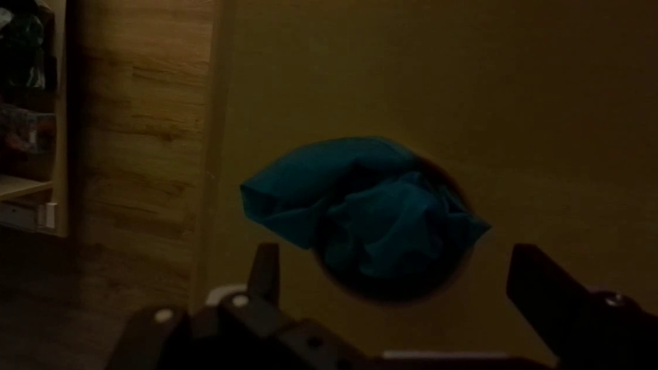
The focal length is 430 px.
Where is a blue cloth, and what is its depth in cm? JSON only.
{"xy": [344, 197], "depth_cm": 25.5}
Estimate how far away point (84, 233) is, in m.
1.353
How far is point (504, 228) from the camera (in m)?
0.382
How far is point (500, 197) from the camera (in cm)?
37.6
